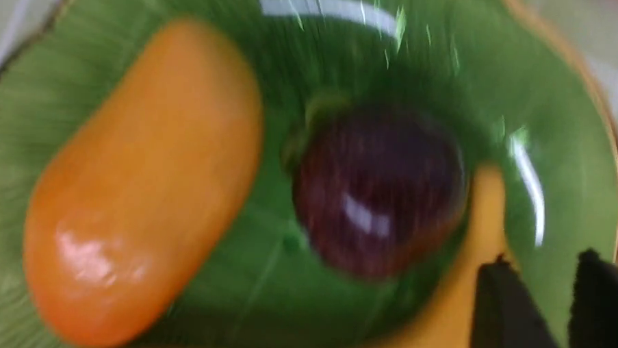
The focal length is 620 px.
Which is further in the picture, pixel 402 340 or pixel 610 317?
pixel 402 340

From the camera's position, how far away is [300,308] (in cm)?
26.1

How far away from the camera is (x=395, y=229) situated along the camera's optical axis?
20.4 cm

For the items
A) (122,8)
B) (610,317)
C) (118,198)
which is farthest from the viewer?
(122,8)

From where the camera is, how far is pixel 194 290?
0.864ft

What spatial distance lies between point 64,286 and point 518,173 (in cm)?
16.9

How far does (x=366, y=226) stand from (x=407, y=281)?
0.204 ft

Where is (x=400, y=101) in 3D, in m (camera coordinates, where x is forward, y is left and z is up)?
(0.257, -0.038, 0.030)

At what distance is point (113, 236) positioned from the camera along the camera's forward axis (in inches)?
8.12

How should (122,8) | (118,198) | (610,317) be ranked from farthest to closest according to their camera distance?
(122,8), (118,198), (610,317)

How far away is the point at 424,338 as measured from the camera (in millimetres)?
222

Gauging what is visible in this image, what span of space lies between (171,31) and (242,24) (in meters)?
0.043

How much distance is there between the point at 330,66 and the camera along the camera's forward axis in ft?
0.852

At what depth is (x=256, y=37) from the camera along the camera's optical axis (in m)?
0.258

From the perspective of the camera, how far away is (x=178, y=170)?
8.22 inches

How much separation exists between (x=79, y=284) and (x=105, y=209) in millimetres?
29

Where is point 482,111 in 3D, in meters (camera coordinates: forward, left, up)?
(0.240, -0.067, 0.024)

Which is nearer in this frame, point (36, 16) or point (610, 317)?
point (610, 317)

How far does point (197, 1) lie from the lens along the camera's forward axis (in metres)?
0.250

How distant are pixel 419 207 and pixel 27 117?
0.513 ft

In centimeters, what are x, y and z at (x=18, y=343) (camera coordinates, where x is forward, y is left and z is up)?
(24.7, 11.5, -6.7)

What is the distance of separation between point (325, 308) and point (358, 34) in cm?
11.4
